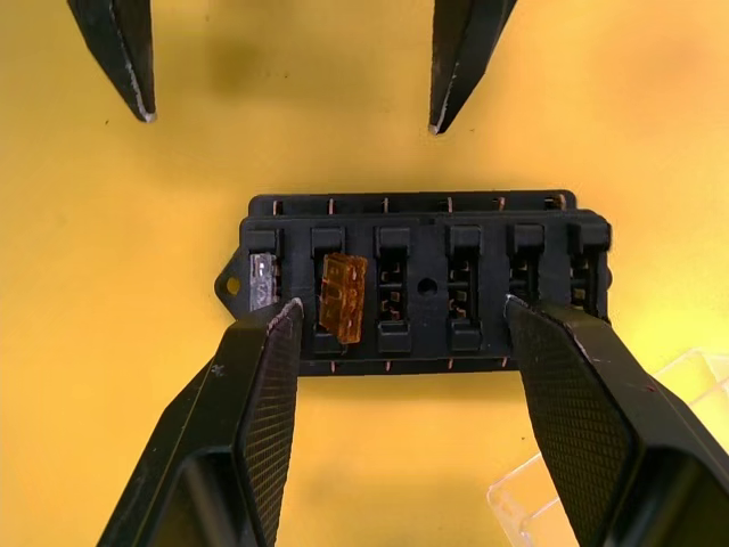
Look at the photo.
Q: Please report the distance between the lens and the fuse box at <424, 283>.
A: Approximately 10.4 cm
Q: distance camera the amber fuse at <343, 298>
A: Approximately 9.9 cm
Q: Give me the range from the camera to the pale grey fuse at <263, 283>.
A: Approximately 10.3 cm
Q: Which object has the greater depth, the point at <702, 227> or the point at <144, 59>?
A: The point at <702, 227>
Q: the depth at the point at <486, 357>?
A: Approximately 10.4 cm
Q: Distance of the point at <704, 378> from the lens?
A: Approximately 13.4 cm
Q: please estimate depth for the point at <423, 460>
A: Approximately 12.2 cm
